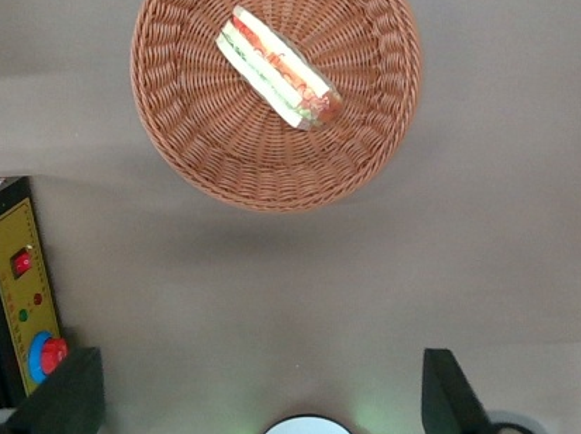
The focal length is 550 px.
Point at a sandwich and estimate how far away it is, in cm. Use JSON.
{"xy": [279, 70], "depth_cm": 50.7}
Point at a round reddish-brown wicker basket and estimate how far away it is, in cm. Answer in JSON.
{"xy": [192, 91], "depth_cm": 60.0}
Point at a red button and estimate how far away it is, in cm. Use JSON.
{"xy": [23, 261], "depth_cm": 61.0}
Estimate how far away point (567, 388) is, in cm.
73.3
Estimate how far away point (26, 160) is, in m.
0.633
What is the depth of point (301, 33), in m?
0.581
